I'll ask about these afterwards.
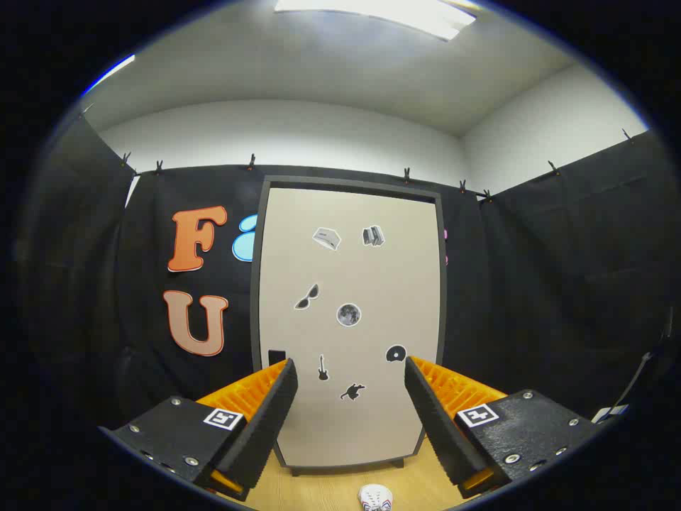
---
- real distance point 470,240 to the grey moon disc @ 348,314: 987mm
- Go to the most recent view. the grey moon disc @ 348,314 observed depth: 374mm
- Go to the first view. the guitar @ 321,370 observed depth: 345mm
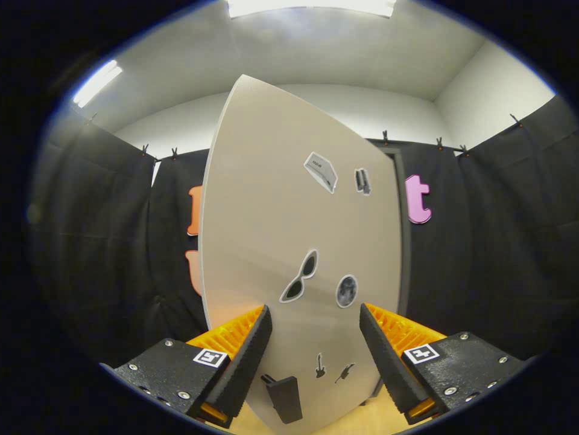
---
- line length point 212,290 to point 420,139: 1949mm
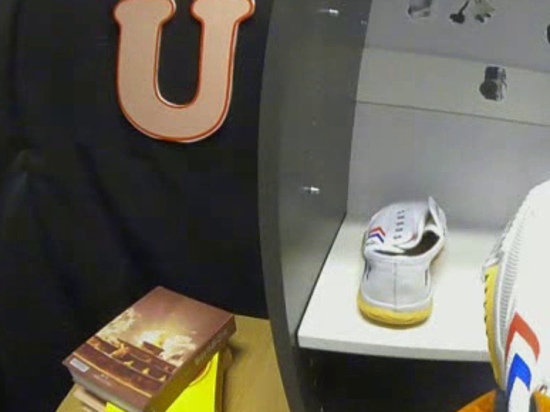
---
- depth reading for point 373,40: 522mm
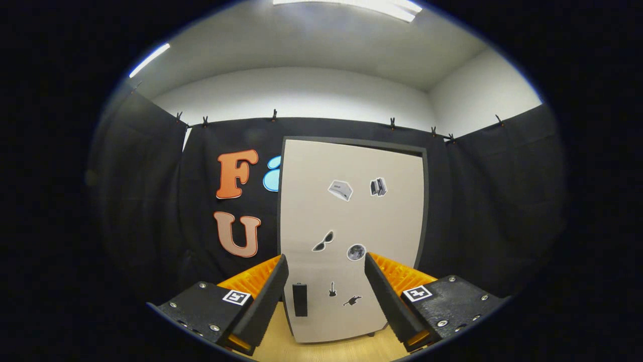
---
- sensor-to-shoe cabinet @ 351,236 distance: 330mm
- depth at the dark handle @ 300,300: 298mm
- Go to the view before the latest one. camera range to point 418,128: 541mm
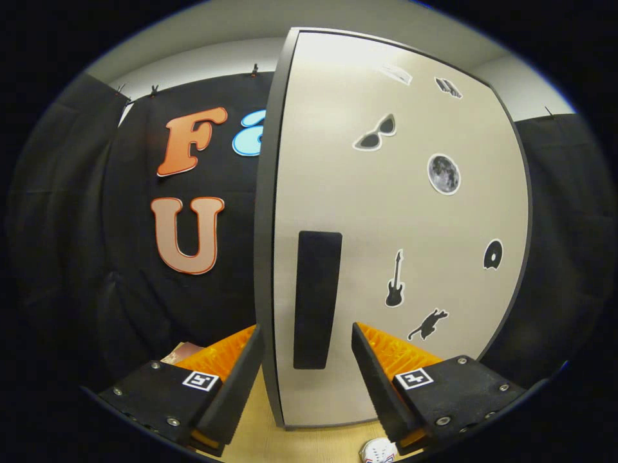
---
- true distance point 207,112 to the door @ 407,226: 801mm
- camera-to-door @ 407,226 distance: 161mm
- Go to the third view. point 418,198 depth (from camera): 577mm
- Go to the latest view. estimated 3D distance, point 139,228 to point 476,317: 934mm
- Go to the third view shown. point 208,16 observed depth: 698mm
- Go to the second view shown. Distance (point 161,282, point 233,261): 1075mm
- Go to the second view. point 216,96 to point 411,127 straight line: 2045mm
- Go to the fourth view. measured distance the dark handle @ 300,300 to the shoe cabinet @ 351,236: 223mm
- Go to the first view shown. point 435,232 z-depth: 438mm
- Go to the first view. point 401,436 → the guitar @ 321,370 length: 276mm
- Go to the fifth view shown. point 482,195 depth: 162mm
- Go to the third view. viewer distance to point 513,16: 459mm
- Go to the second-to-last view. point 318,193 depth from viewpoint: 336mm
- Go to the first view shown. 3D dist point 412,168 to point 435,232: 1514mm
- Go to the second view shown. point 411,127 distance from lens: 1401mm
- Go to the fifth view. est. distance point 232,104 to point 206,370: 840mm
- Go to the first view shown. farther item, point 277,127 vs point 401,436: point 277,127
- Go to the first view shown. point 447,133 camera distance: 1913mm
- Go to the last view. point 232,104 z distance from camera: 600mm
